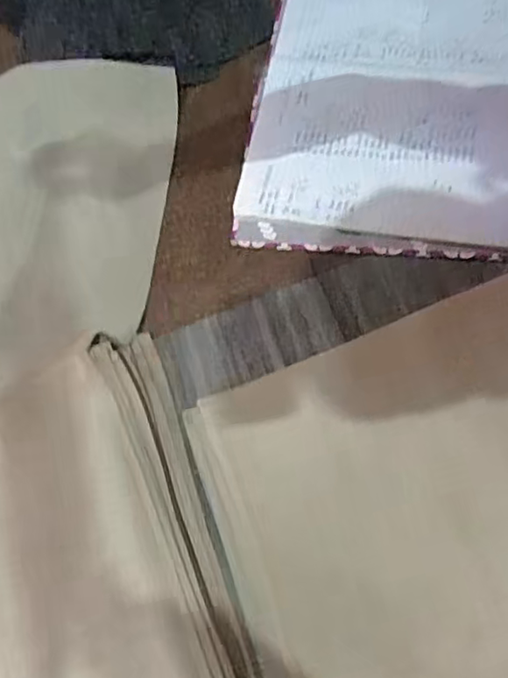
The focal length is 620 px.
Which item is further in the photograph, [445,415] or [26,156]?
[26,156]

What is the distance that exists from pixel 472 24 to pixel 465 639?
0.60 meters

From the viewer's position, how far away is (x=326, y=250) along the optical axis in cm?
60.3

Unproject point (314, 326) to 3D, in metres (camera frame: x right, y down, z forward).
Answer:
(0.059, -0.012, 0.589)

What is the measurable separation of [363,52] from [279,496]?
1.587 ft

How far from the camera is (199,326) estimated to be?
597mm

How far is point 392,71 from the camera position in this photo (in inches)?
26.03

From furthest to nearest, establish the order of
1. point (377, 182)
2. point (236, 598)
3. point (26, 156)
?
point (26, 156) → point (377, 182) → point (236, 598)

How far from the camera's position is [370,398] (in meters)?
0.53

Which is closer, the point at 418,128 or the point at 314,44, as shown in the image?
the point at 418,128

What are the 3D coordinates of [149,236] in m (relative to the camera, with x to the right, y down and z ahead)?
(-0.109, -0.108, 0.662)

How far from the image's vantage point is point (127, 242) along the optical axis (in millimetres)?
662

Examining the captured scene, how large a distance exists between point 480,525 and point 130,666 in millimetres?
289

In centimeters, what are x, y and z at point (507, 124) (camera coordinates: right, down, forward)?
(25.5, -21.5, 60.3)

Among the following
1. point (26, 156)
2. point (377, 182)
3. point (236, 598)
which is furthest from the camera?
point (26, 156)

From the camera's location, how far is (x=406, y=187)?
1.991 feet

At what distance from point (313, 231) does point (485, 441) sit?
25.5 cm

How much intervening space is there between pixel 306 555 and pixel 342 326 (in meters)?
0.21

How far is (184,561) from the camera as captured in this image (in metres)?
0.48

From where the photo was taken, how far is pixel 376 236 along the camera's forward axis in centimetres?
59.7

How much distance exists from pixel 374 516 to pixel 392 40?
50.4cm

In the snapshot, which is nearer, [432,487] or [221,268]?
[432,487]

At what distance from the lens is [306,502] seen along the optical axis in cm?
51.2
